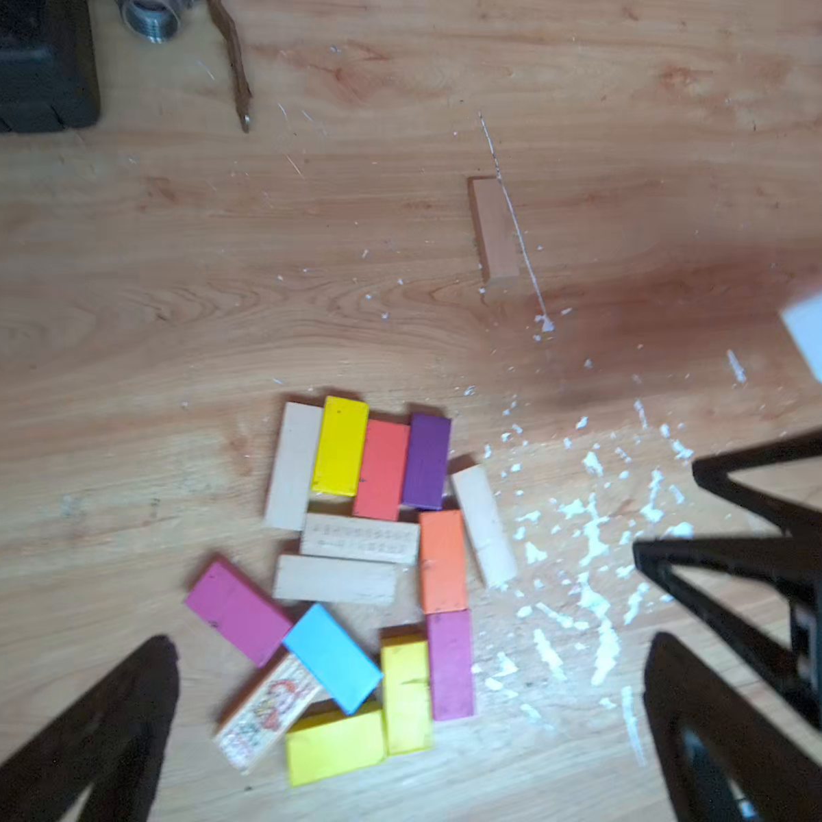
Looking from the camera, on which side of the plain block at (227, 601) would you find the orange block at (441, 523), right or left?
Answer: right
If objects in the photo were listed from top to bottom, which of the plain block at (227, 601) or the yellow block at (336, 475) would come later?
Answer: the plain block
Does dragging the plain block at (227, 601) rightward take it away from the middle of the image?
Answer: no
